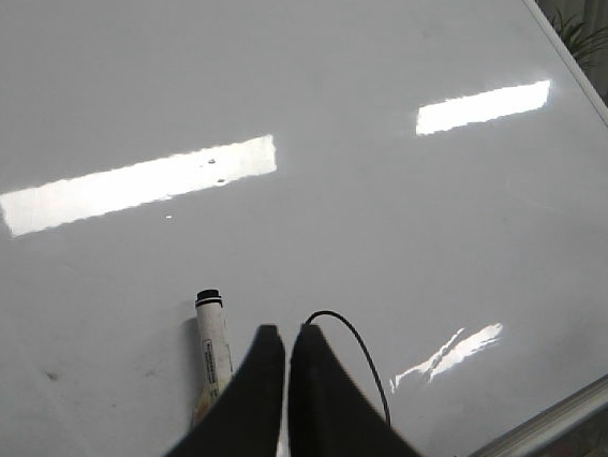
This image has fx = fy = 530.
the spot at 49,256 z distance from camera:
296 mm
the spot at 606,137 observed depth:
568 mm
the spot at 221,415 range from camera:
78 mm
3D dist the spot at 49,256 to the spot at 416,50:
377 mm
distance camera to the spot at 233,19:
424 mm
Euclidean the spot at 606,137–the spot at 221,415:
604 mm
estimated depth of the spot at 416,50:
507 mm
